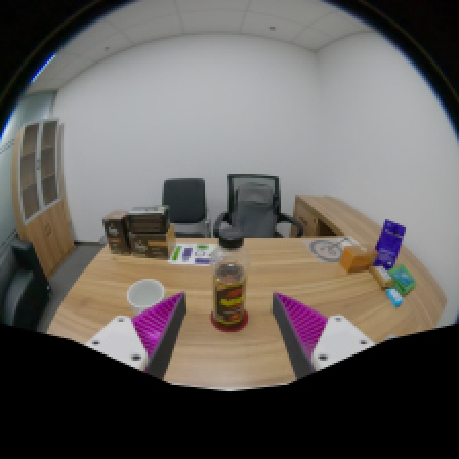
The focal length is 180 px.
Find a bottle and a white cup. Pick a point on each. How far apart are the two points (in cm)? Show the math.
Bottle: pixel (230, 261), depth ≈ 27.8 cm
White cup: pixel (144, 294), depth ≈ 36.5 cm
Difference in the image plane ≈ 22.7 cm
Depth difference = 36.5 - 27.8 = 8.7 cm
Straight-line distance = sqrt(difference in the image plane^2 + depth difference^2) = sqrt(22.7^2 + 8.7^2) = 24.3 cm
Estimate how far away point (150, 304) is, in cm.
37.5
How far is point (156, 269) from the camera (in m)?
0.538
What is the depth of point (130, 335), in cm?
7.1
